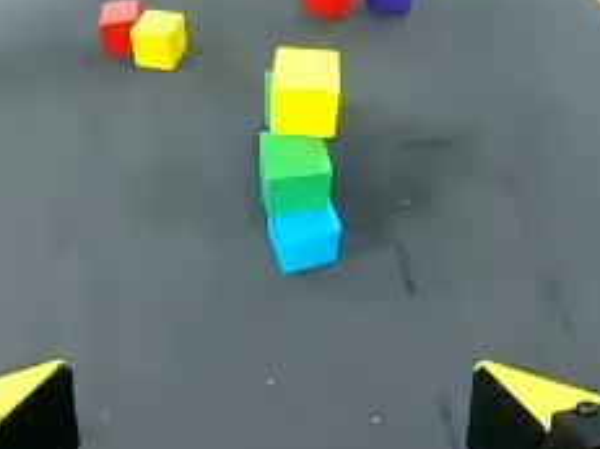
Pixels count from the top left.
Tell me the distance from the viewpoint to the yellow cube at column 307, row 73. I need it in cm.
The yellow cube at column 307, row 73 sits about 24.8 centimeters away.

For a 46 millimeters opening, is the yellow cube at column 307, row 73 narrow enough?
Yes

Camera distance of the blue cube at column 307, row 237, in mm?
264 millimeters or so.

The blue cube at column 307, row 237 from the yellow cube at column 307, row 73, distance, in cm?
~7.8 centimeters

